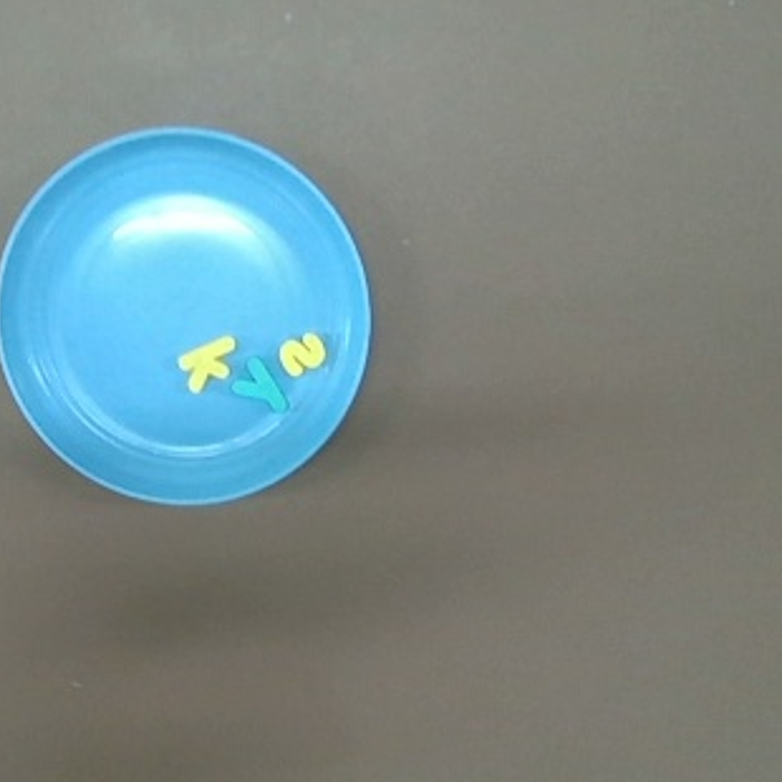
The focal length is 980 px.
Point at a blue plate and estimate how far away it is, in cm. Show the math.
Pixel: (142, 301)
Edge pixels: (47, 181), (317, 450)
Span in pixels = √((317 - 47)² + (450 - 181)²) = 381 px
Physical span ≈ 20.0 cm
Depth = focal length · physical span / span in pixels = 980 · 20.0 / 381 = 51.4 cm
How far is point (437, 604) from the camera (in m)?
0.59
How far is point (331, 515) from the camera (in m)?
0.57
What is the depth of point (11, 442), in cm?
55.5
